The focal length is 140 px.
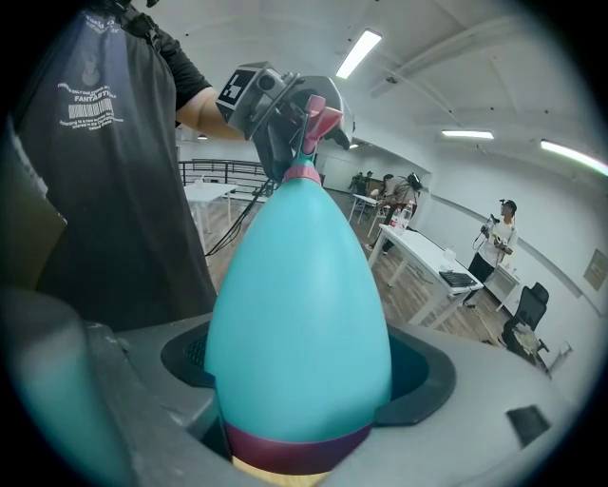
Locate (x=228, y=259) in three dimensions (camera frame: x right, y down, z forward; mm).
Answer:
(-1090, 242, 1990)

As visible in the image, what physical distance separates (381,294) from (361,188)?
4810 mm

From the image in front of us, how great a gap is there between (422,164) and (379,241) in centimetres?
540.2

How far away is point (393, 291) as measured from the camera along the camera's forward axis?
2008mm

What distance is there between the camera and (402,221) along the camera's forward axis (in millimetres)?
1317

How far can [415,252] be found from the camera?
1.063m

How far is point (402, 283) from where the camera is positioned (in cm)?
220.5

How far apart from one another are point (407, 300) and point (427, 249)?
1111 mm

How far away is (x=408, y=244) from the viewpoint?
119.5 centimetres

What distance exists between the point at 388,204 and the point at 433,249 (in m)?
1.699

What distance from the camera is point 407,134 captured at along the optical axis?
3.644 m

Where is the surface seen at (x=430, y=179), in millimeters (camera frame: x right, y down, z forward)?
(5390, -2662, 4542)

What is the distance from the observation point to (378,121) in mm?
3486

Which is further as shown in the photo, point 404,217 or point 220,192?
point 220,192

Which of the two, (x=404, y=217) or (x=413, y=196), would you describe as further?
(x=413, y=196)

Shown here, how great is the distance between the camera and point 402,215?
1298mm

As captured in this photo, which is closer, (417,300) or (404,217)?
(404,217)
